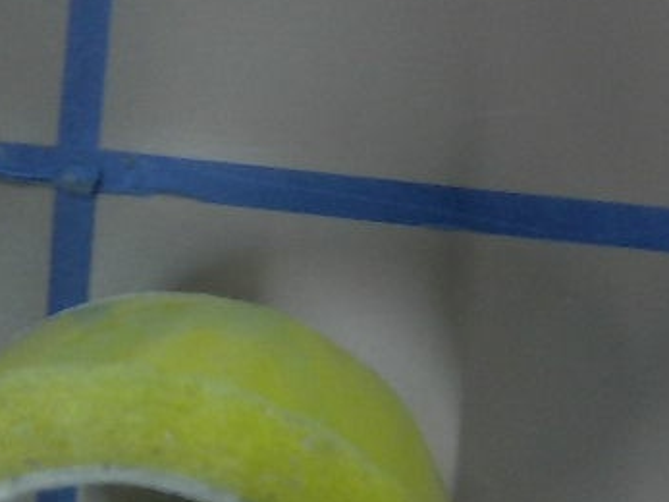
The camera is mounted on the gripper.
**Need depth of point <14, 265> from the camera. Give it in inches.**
8.6 in

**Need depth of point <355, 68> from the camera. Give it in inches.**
8.2 in

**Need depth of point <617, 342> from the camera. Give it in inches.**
8.0 in

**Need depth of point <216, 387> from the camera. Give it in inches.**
4.7 in

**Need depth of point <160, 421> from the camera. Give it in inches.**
4.7 in

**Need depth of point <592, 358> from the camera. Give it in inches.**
8.1 in

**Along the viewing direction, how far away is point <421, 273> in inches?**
8.2 in

